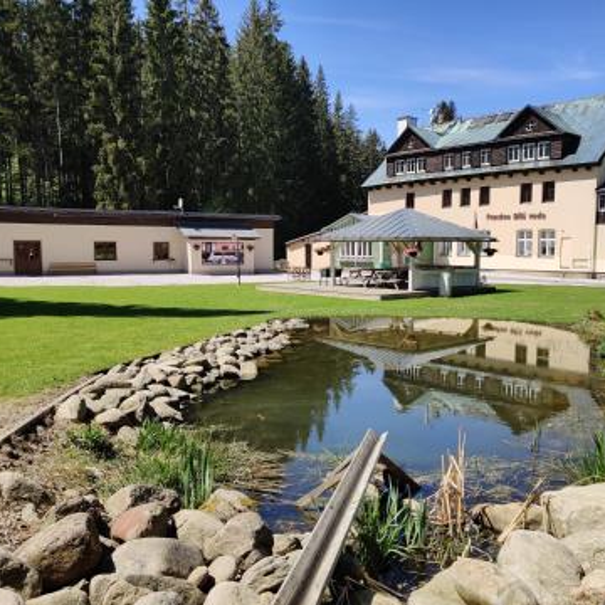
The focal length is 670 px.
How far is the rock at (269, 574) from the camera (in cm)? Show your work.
Opposite edges: (240, 582), (299, 550)
Real span ≈ 45.7 cm
Apparent span = √((299 − 240)² + (582 − 550)²) = 67 px
Distance = focal length × real span ÷ apparent span = 670 × 45.7 ÷ 67 = 457.0 cm
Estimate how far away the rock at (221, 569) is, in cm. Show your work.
Opposite edges: (208, 569), (237, 569)
Real span ≈ 21.3 cm
Apparent span = 237 − 208 = 29 px
Distance = focal length × real span ÷ apparent span = 670 × 21.3 ÷ 29 = 492.1 cm
